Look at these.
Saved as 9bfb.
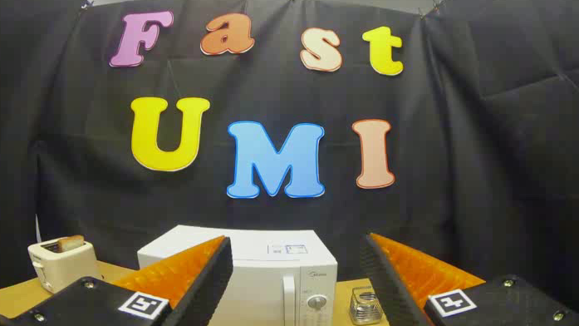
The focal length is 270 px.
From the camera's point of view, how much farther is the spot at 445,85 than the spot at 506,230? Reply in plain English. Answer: The gap is 12.7 inches.
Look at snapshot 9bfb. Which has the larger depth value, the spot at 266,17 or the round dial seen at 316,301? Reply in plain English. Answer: That's the spot at 266,17.
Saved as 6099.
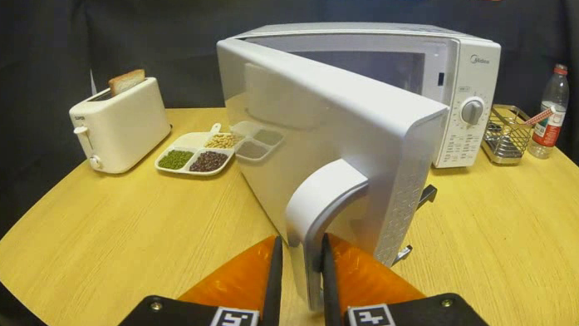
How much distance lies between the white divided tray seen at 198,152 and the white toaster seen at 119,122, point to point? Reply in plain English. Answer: 6.8 inches
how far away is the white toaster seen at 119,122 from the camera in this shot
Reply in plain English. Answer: Estimated at 17.3 inches.
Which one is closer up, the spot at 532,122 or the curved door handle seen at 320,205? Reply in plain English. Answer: The curved door handle seen at 320,205 sits closer.
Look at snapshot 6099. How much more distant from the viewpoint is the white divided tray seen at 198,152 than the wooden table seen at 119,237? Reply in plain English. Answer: Something like 7.5 inches.
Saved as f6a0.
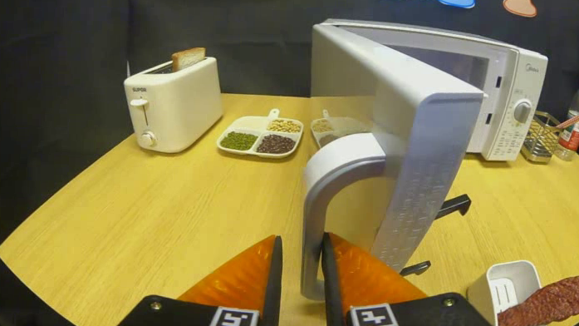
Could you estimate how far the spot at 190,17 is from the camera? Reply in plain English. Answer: Around 27.8 inches.
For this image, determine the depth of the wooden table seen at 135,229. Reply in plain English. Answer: It's roughly 12.2 inches from the lens.
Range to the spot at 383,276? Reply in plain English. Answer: About 4.0 inches.
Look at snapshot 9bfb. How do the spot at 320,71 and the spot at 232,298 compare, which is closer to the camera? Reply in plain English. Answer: The spot at 232,298 is closer.
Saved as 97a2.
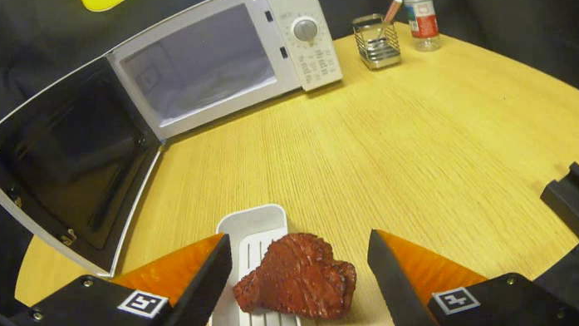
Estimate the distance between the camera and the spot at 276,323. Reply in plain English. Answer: Maybe 6.8 inches.
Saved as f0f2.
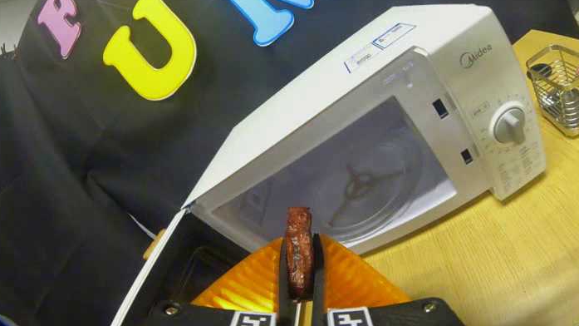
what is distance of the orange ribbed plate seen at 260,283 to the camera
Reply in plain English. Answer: It's about 3.8 inches away.
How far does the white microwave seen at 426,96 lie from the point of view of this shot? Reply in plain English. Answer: 7.5 inches.
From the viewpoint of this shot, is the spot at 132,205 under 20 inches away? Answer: no
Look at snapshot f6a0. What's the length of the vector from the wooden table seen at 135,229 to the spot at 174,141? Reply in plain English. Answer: Estimated: 8.4 inches.
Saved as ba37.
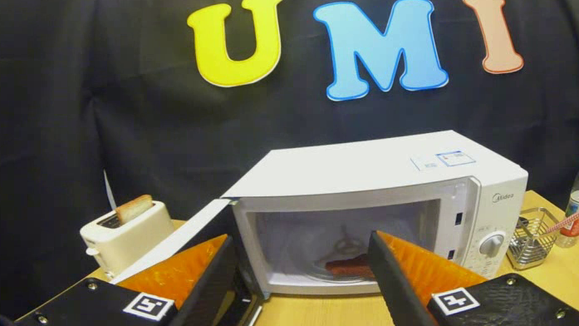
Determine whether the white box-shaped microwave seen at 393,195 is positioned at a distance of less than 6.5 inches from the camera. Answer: no
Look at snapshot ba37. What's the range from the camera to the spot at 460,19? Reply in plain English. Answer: The spot at 460,19 sits about 21.7 inches away.
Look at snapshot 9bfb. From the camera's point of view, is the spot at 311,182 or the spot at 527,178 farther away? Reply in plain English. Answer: The spot at 311,182 lies farther out.
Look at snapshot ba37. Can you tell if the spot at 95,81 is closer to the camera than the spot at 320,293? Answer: no
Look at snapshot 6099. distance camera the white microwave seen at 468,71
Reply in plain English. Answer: 11.5 inches.
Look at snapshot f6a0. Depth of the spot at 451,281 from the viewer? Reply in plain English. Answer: 9.3 inches from the camera.
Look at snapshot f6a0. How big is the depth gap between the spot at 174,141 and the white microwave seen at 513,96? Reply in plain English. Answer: It's 5.7 inches deeper.
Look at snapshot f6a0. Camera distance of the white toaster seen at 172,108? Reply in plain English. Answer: Depth: 17.0 inches.
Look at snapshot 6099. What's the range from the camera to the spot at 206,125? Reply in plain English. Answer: I'd say 25.6 inches.
